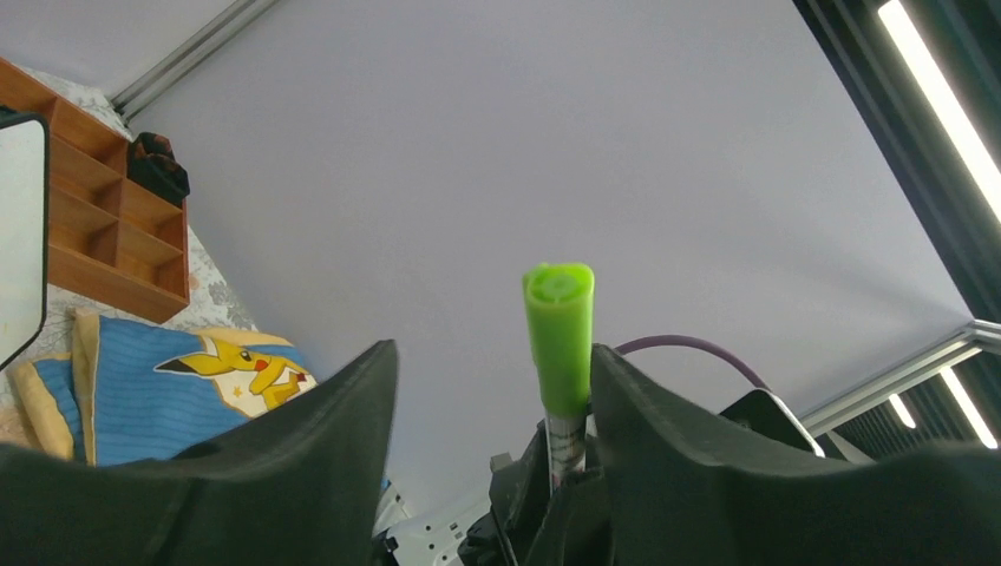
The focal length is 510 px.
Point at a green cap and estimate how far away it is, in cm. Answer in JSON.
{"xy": [557, 285], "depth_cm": 8.6}
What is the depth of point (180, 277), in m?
0.640
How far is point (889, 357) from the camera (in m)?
0.771
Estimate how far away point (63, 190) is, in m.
0.544
